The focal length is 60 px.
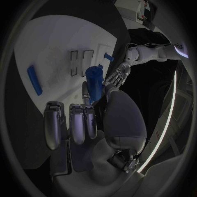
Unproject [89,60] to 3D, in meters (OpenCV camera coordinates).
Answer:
(-0.024, -0.092, 0.154)

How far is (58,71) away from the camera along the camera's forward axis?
0.341 feet

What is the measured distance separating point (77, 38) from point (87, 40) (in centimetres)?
3.4

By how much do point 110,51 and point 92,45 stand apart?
0.143 meters

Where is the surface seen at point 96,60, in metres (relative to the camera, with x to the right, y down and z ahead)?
(-0.002, -0.120, 0.199)

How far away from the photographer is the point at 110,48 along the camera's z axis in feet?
0.739

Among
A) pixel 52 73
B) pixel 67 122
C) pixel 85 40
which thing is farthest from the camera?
pixel 67 122

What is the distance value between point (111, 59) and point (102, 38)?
0.081m

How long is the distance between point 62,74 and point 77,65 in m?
0.045

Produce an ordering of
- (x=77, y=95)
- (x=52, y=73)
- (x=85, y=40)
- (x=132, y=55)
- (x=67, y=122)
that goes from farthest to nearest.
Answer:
1. (x=132, y=55)
2. (x=67, y=122)
3. (x=77, y=95)
4. (x=85, y=40)
5. (x=52, y=73)

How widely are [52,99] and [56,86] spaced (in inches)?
1.34

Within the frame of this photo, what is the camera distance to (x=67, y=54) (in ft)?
0.335

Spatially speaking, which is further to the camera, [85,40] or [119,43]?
[119,43]

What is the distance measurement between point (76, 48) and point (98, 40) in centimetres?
9.2

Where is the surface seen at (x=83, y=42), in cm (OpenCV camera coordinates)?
(-3.5, -12.0, 11.6)

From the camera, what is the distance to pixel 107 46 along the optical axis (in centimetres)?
19.7

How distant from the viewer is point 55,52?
0.252 feet

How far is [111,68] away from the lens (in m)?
0.407

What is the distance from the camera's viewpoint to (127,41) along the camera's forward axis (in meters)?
0.380

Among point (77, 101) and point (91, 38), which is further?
point (77, 101)

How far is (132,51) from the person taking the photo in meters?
0.295

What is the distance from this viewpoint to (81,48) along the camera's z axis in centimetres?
12.2

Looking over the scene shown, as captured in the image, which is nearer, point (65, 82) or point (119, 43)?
point (65, 82)
